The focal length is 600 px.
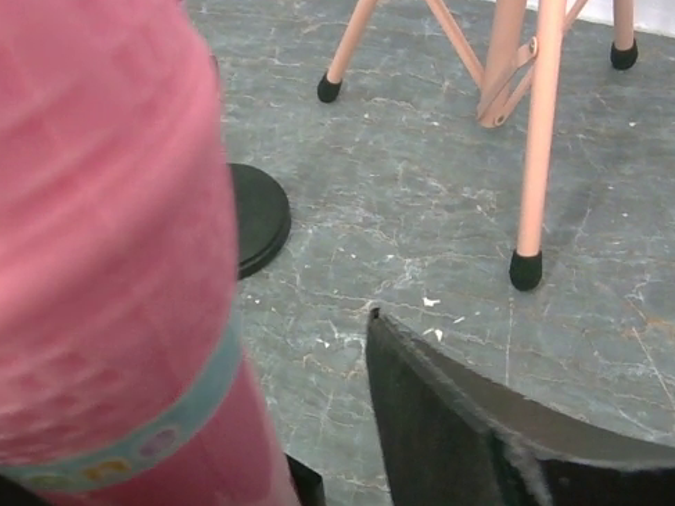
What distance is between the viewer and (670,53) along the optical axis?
0.55m

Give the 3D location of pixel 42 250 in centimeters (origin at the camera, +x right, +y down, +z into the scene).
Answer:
(-2.4, 0.0, 4.6)

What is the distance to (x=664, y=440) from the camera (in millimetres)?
353

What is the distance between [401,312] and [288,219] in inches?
4.38

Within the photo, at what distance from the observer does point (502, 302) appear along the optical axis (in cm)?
41.2

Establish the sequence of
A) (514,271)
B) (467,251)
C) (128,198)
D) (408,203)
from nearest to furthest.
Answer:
1. (128,198)
2. (514,271)
3. (467,251)
4. (408,203)

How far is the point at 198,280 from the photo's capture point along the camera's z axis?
61 millimetres

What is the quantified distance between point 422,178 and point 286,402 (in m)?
0.21

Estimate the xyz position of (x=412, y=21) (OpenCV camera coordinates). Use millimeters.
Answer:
(72, -232, 617)

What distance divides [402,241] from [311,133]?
14.2cm

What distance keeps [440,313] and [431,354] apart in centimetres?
29.6

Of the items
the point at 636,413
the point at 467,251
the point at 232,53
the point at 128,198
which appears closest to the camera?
the point at 128,198

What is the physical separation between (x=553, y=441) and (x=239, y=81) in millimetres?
552

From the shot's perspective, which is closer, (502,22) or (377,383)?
(377,383)

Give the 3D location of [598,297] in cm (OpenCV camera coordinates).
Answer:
(16.5, 2.9, 41.1)

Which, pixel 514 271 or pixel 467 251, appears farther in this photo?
pixel 467 251

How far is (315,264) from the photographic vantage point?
0.44 m

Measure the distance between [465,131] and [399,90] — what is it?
0.08 metres

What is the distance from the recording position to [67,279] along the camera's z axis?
0.05 metres

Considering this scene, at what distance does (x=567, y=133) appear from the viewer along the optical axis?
0.50 metres

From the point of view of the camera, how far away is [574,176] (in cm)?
47.5

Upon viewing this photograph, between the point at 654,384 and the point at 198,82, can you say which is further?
the point at 654,384

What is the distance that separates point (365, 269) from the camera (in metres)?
0.43
